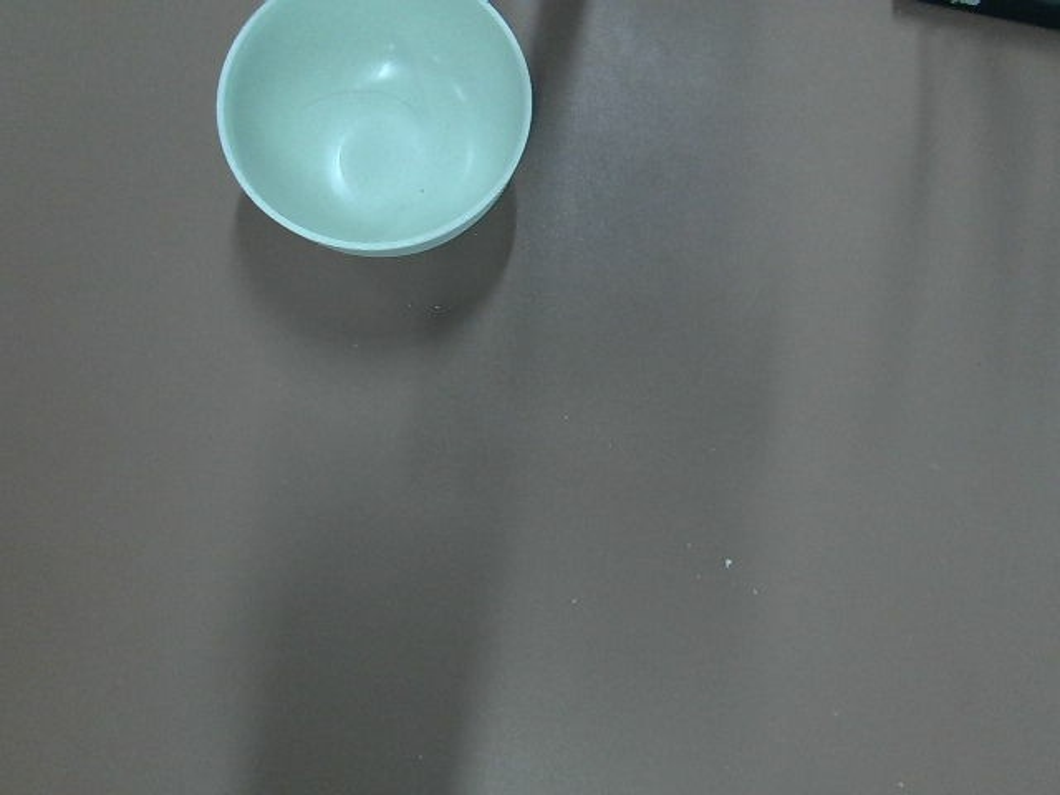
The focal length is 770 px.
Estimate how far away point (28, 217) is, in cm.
37.4
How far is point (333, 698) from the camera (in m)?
0.340
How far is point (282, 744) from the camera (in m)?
0.336
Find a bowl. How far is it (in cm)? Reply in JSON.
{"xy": [373, 116], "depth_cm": 38.2}
